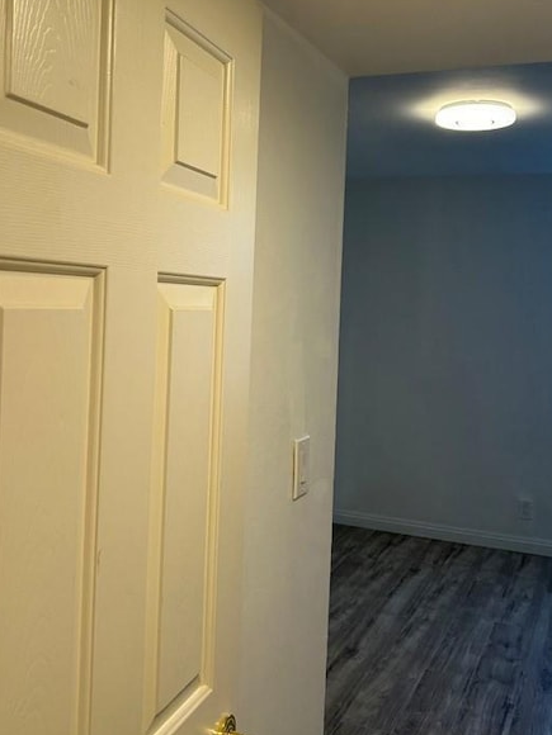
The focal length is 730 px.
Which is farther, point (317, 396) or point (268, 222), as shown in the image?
point (317, 396)

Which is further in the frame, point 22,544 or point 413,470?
point 413,470

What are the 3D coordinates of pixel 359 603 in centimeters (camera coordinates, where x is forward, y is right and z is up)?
(409, 45, -127)

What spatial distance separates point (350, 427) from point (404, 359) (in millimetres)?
637

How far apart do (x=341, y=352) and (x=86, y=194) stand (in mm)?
4656

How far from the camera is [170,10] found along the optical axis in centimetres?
85

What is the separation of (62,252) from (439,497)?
4731 mm

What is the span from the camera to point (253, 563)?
1432 millimetres

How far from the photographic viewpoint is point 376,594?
4.21 meters

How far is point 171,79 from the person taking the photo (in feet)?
2.89

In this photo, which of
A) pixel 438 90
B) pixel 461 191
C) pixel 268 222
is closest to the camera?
pixel 268 222

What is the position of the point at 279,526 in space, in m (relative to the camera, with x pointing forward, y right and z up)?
(1.54, 0.01, -0.33)

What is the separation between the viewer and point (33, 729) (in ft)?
2.45

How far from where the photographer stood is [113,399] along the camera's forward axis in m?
0.82

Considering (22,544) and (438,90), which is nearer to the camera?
(22,544)

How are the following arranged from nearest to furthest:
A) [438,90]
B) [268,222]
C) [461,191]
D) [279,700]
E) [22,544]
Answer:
[22,544]
[268,222]
[279,700]
[438,90]
[461,191]

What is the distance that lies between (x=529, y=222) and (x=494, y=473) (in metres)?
1.68

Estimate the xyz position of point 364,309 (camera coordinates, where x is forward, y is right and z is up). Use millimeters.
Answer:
(5246, 638, 418)

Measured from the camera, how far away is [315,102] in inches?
61.4

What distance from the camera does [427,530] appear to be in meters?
5.19

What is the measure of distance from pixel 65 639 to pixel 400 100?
267cm

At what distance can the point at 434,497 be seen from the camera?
16.9 ft

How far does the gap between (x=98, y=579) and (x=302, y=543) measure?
3.00ft
